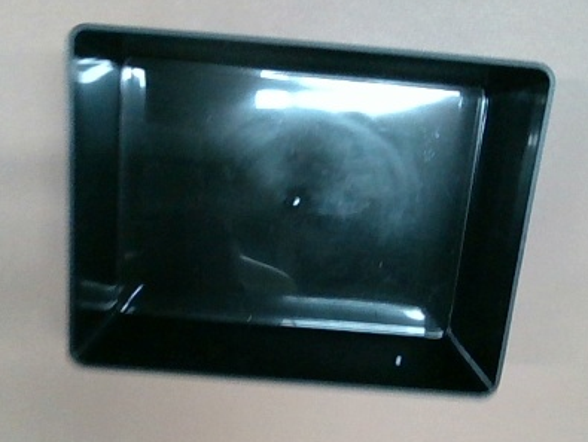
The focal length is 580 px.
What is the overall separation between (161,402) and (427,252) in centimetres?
28.4

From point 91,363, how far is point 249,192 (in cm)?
19.2

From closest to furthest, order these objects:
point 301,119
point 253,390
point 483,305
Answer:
point 483,305 < point 301,119 < point 253,390

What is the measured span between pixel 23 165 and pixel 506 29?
42.2cm

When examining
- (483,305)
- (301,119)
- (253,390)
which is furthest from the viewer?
(253,390)

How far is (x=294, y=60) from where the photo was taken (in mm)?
441

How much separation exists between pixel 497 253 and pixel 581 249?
0.123 m

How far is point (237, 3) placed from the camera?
1.563 ft

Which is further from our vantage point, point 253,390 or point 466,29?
point 253,390

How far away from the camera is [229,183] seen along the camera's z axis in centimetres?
50.0

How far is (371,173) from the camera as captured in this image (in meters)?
0.500

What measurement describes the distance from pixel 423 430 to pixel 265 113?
33.0 centimetres

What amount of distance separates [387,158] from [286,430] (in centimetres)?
27.1

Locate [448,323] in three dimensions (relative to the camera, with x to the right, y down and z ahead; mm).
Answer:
(140, 93, 520)

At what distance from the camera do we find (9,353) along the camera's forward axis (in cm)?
52.1

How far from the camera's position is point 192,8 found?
47.6 centimetres

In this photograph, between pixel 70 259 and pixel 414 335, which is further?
pixel 414 335

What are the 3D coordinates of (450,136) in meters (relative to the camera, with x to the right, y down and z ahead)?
(0.132, -0.071, 0.495)

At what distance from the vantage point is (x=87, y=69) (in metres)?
0.414

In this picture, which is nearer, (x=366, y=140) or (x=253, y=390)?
(x=366, y=140)

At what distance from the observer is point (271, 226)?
507mm

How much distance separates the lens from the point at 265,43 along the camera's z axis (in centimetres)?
38.3

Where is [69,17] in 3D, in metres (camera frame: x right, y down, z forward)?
(-0.184, -0.167, 0.476)
